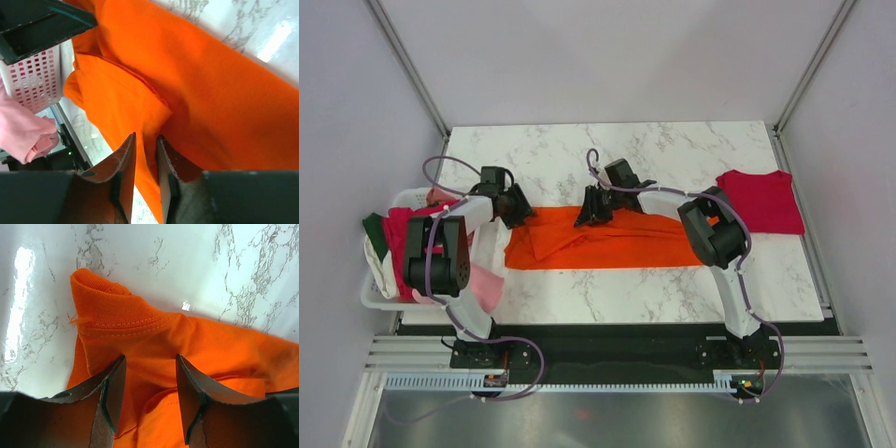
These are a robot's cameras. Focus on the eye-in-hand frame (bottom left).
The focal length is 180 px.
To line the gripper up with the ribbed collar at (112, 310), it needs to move 0.023 m to the left.
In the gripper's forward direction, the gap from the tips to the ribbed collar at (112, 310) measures 0.005 m.
